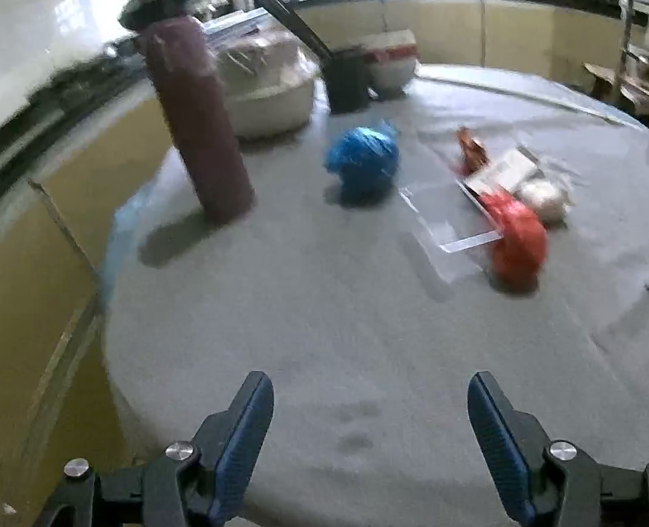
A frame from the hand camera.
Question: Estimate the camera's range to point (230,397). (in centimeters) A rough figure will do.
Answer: Looks like 25 centimeters.

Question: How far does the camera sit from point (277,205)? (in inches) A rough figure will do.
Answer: Its depth is about 16 inches.

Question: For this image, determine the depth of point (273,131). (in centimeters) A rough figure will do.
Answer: The depth is 54 centimeters.

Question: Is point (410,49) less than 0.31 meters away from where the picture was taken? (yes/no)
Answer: No

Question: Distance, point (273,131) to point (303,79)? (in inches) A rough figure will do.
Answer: Roughly 4 inches.

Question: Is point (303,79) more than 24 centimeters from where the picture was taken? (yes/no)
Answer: Yes

